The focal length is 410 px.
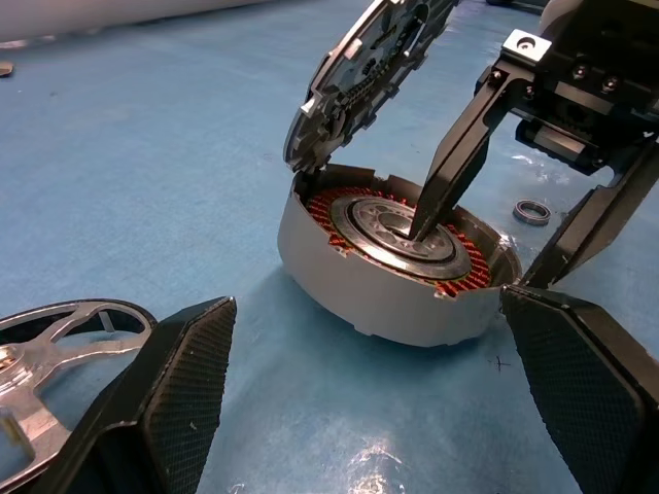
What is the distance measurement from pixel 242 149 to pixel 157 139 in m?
0.06

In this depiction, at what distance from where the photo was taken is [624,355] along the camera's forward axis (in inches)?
2.59

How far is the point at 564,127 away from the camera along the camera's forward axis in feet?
0.51

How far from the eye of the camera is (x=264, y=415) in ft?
0.43

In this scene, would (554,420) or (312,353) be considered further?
(312,353)

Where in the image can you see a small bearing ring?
[532, 212]

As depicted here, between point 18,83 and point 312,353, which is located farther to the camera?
point 18,83

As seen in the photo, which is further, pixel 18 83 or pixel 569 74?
pixel 18 83

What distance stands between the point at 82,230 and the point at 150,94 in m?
0.17

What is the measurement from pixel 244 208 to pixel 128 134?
0.374ft

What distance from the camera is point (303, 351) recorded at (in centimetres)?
14.9

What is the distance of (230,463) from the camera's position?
0.12m

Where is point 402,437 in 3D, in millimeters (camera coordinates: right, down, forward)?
(23, 61, 131)

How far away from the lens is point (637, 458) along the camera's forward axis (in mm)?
61

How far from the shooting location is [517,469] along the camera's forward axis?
12.7 centimetres

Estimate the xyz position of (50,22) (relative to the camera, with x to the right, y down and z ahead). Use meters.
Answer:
(-0.297, -0.244, 0.424)

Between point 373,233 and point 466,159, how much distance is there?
4.3 cm

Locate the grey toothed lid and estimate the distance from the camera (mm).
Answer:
[362,73], 135 mm

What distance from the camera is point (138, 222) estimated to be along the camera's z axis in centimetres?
19.8
